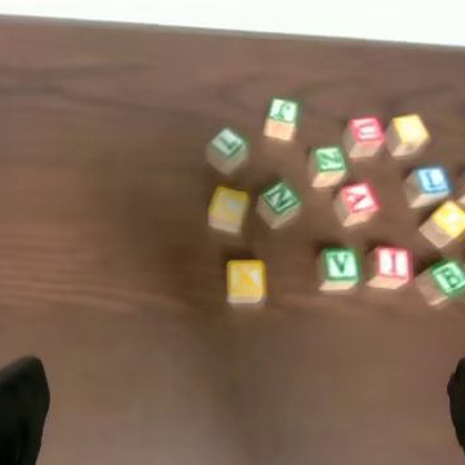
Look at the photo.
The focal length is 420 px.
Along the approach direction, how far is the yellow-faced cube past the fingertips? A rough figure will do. 24 cm
